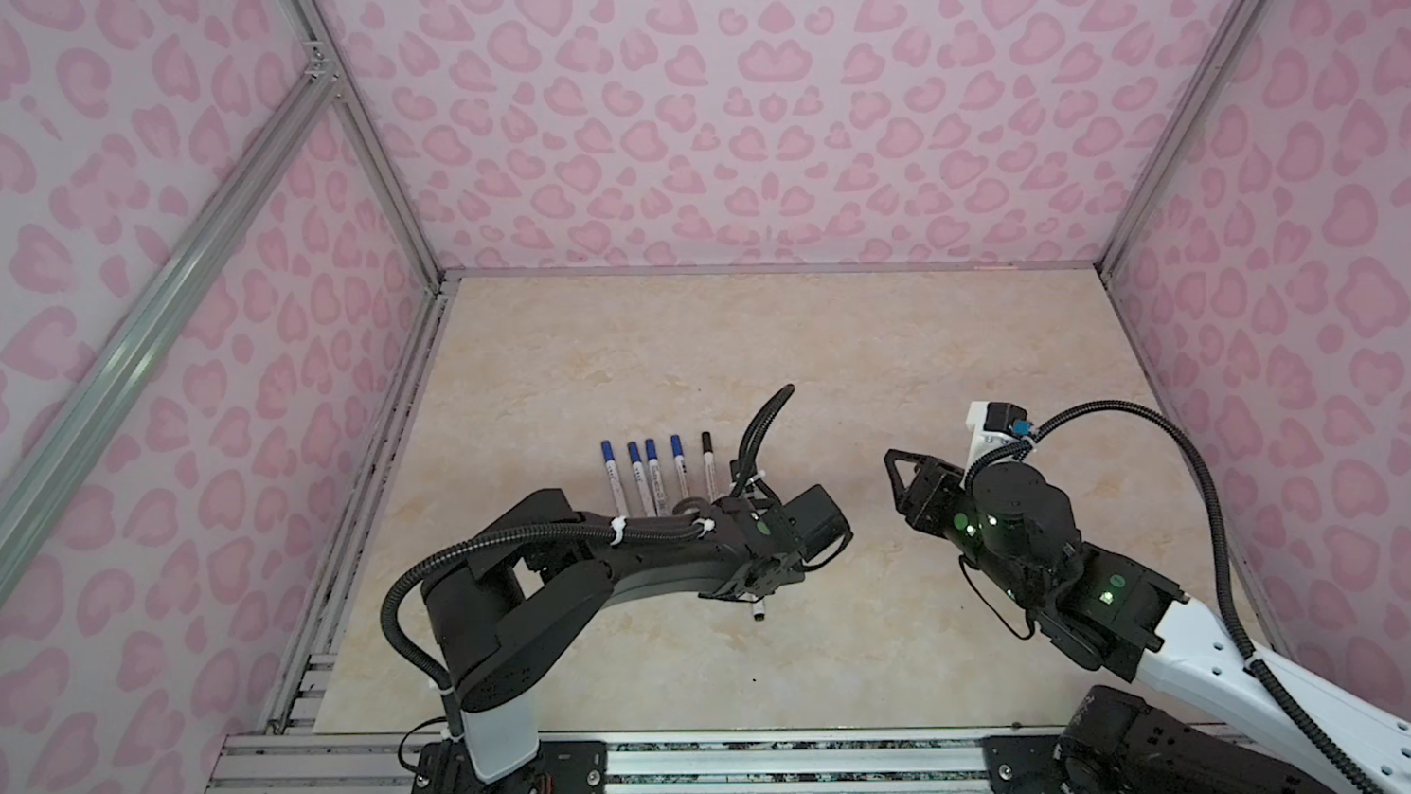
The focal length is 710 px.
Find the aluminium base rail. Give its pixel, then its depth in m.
(807, 774), 0.763 m
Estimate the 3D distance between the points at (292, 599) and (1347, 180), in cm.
135.4
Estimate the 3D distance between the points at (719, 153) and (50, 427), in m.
0.820
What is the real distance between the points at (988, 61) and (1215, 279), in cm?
45.1
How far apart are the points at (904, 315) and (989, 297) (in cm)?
15.6
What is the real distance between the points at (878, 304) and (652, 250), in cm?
39.9
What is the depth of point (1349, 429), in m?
0.800
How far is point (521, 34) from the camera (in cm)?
94.9
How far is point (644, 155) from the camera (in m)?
1.095
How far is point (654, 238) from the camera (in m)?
1.219
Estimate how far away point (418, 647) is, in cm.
48.6
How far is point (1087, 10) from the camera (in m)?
0.931
